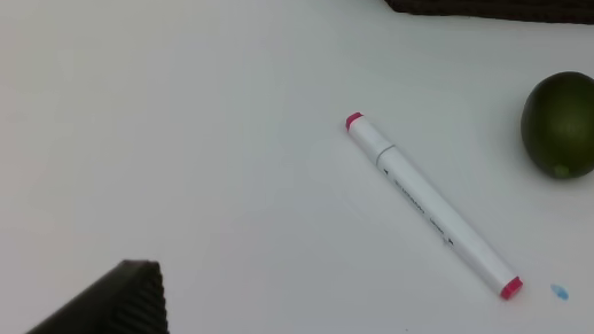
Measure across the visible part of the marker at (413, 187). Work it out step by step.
Actual size ~ 15.8 cm
Endpoints: (348, 118), (514, 294)
Size in the image = sqrt((514 - 348)**2 + (294 - 118)**2) = 242 px
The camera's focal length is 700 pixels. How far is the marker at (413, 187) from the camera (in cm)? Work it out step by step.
Distance = focal length * actual size / size in the image = 700 * 15.8 / 242 = 45.7 cm
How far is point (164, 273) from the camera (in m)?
0.406
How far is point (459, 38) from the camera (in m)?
0.559
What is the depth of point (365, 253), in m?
0.430
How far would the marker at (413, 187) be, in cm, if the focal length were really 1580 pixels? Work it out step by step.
Distance = focal length * actual size / size in the image = 1580 * 15.8 / 242 = 103.2 cm
